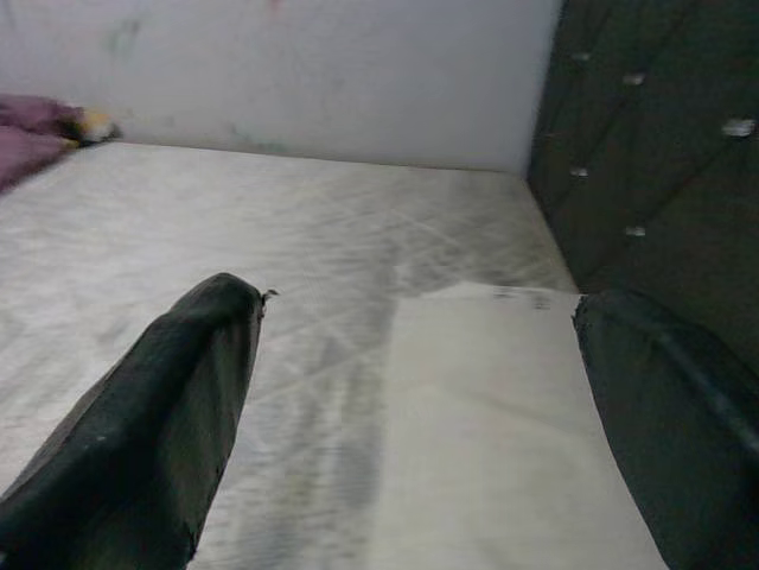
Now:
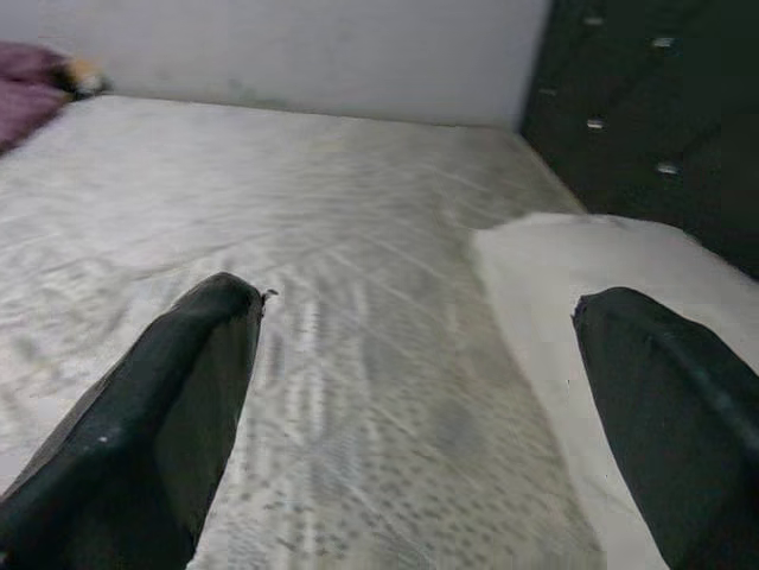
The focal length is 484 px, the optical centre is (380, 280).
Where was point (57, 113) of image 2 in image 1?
[60, 160]
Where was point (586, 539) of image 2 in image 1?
out of view
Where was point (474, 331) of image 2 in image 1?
[355, 422]
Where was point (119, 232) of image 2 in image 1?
[40, 281]
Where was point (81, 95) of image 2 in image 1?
[88, 143]
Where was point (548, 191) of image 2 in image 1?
[533, 247]
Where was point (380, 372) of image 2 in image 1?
hidden
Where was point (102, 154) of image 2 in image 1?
[75, 200]
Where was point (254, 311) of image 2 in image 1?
on the gripper
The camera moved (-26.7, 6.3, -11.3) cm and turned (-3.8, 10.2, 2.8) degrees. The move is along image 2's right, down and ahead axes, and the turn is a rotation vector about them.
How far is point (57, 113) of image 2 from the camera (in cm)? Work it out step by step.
Match in image 1: (60, 160)
Lens distortion: small
Corrected for the turn = (60, 160) rotated by (3.8, -10.2, -2.8) degrees = (-98, 125)
Shift in x = -98 − 57 = -155 px
Pixels from centre = -98 − 380 = -478 px
Depth = (focal length × move right − pixels from centre × move ahead) / shift = (484 × (-26.7) − (-478) × (-11.3)) / (-155) = (-12922.8 − 5401.4) / (-155) = -18324.2 / (-155) = 118.2 cm
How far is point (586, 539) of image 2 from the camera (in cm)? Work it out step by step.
Match in image 1: out of view, so can't triangulate
Depth by eye ≈ 47.1 cm
